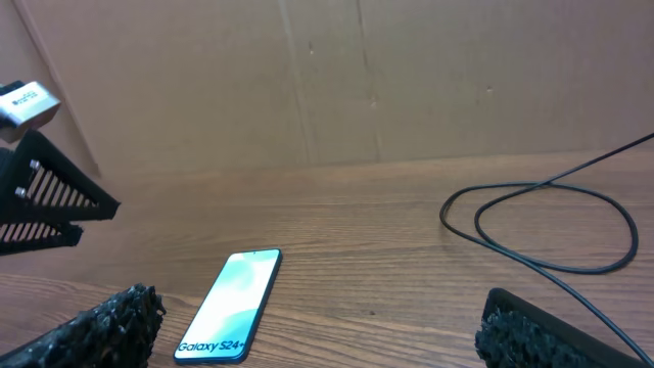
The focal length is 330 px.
I need to center on the phone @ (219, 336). Shift left or right? Answer in a sentence.

The lateral correction needed for the phone is to the left.

How far forward must the end effector still travel before its fingertips draw level with the phone? I need it in m. Answer in a sentence.

The forward distance from the fingertips along the gripper's axis to the phone is 0.16 meters.

Report the phone's offset above or below the gripper's aim line in the gripper frame. I need it in m. Answer in a sentence.

In tool coordinates, the vertical delta from the gripper's pointing axis to the phone is 0.20 meters down.

